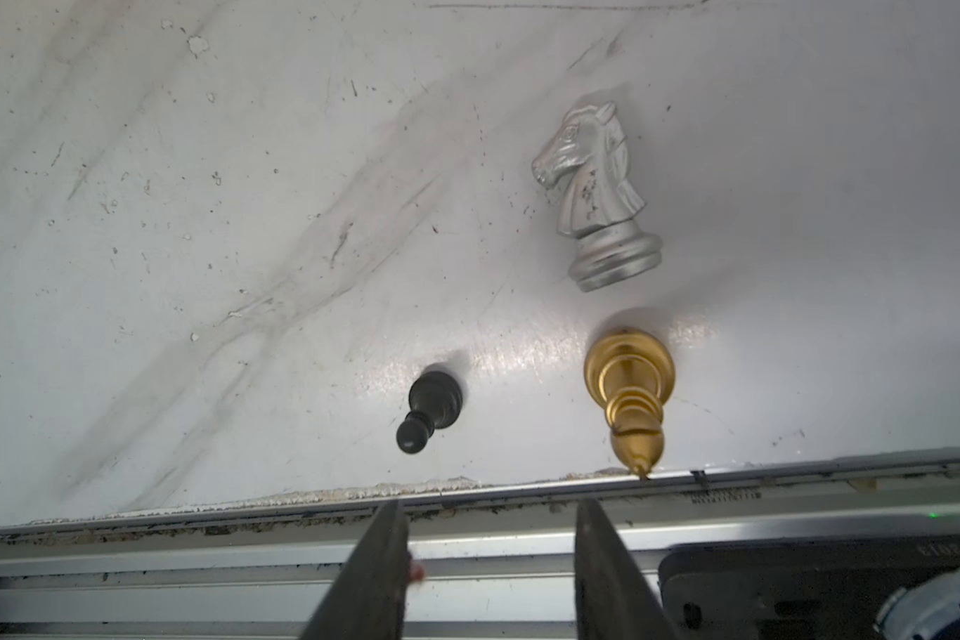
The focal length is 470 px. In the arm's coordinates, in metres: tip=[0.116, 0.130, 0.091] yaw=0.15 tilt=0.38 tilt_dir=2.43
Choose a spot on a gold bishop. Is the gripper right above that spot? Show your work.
Gold bishop: at (630, 397)
Spot straight below the gripper: (550, 359)
Offset right in the picture ≈ 0.027 m
Offset up in the picture ≈ 0.005 m, ignoring height (the point only appears below the landing spot because of the viewpoint)
Picture right, in the arm's axes = (cos(yaw), sin(yaw)) = (cos(0.15), sin(0.15)) = (0.989, 0.149)
Picture up, in the arm's axes = (-sin(yaw), cos(yaw)) = (-0.149, 0.989)
Move = offset right · picture right + offset up · picture up = 0.027 · (0.989, 0.149) + 0.005 · (-0.149, 0.989) = (0.026, 0.009) m
Goal = tip + move = (0.116, 0.130) + (0.026, 0.009) = (0.142, 0.139) m
Distance to move = √(0.026² + 0.009²) = 0.028 m
Lined up (within 0.02 m)? 0.028 ≥ 0.02, so no
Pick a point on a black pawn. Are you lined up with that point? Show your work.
Black pawn: at (430, 408)
Spot straight below the gripper: (550, 359)
Offset right in the picture ≈ -0.042 m
Offset up in the picture ≈ -0.018 m
Picture right, in the arm's axes = (cos(yaw), sin(yaw)) = (cos(0.15), sin(0.15)) = (0.989, 0.149)
Picture up, in the arm's axes = (-sin(yaw), cos(yaw)) = (-0.149, 0.989)
Move = offset right · picture right + offset up · picture up = -0.042 · (0.989, 0.149) + (-0.018) · (-0.149, 0.989) = (-0.039, -0.024) m
Goal = tip + move = (0.116, 0.130) + (-0.039, -0.024) = (0.077, 0.106) m
Distance to move = √((-0.039)² + (-0.024)²) = 0.046 m
Lined up (within 0.02 m)? 0.046 ≥ 0.02, so no
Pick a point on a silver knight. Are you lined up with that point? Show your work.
Silver knight: at (599, 197)
Spot straight below the gripper: (550, 359)
Offset right in the picture ≈ 0.014 m
Offset up in the picture ≈ 0.055 m
Picture right, in the arm's axes = (cos(yaw), sin(yaw)) = (cos(0.15), sin(0.15)) = (0.989, 0.149)
Picture up, in the arm's axes = (-sin(yaw), cos(yaw)) = (-0.149, 0.989)
Move = offset right · picture right + offset up · picture up = 0.014 · (0.989, 0.149) + 0.055 · (-0.149, 0.989) = (0.006, 0.056) m
Goal = tip + move = (0.116, 0.130) + (0.006, 0.056) = (0.122, 0.186) m
Distance to move = √(0.006² + 0.056²) = 0.056 m
Lined up (within 0.02 m)? 0.056 ≥ 0.02, so no
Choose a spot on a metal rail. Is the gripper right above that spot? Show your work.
Metal rail: at (126, 553)
Spot straight below the gripper: (550, 359)
Offset right in the picture ≈ -0.223 m
Offset up in the picture ≈ -0.127 m
Picture right, in the arm's axes = (cos(yaw), sin(yaw)) = (cos(0.15), sin(0.15)) = (0.989, 0.149)
Picture up, in the arm's axes = (-sin(yaw), cos(yaw)) = (-0.149, 0.989)
Move = offset right · picture right + offset up · picture up = -0.223 · (0.989, 0.149) + (-0.127) · (-0.149, 0.989) = (-0.202, -0.159) m
Goal = tip + move = (0.116, 0.130) + (-0.202, -0.159) = (-0.086, -0.029) m
Distance to move = √((-0.202)² + (-0.159)²) = 0.257 m
Lined up (within 0.02 m)? 0.257 ≥ 0.02, so no
